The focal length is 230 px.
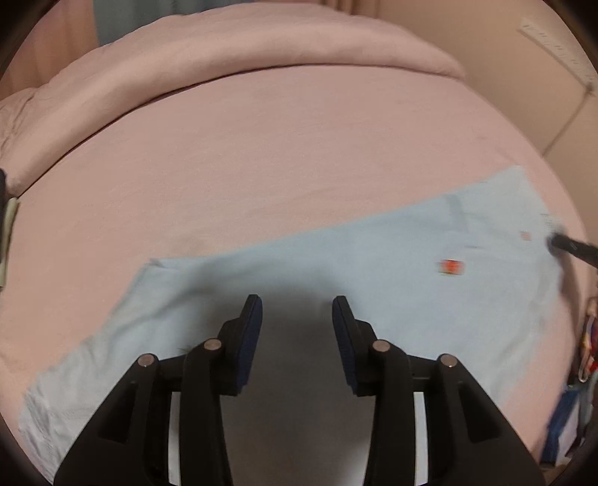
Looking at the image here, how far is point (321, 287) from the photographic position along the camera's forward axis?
0.122m

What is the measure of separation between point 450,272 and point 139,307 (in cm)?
19.8

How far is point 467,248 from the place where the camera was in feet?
0.480

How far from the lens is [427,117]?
0.805 feet

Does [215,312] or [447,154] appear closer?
[215,312]

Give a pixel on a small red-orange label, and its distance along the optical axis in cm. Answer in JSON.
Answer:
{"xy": [450, 266], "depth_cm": 13.7}

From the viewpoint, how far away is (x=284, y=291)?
119 millimetres

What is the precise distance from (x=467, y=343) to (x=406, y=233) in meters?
0.089

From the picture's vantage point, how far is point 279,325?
11.5 centimetres

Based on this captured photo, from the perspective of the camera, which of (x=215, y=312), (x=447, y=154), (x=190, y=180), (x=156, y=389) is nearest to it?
(x=156, y=389)

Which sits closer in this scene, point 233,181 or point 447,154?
point 233,181

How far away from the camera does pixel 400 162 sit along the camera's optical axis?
18.3cm

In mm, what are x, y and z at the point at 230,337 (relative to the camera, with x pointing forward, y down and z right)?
(80, 36, -26)

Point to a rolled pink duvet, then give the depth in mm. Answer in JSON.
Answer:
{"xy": [242, 60], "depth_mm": 243}

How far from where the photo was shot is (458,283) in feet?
0.429

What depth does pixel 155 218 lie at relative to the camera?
0.441 feet

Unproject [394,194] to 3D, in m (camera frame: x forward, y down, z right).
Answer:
(0.163, -0.038, 0.073)

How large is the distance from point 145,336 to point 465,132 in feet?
1.422

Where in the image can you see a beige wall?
(523, 112)

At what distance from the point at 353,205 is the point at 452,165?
14.8 centimetres

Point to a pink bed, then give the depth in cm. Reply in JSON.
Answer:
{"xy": [261, 157], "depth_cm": 16.8}
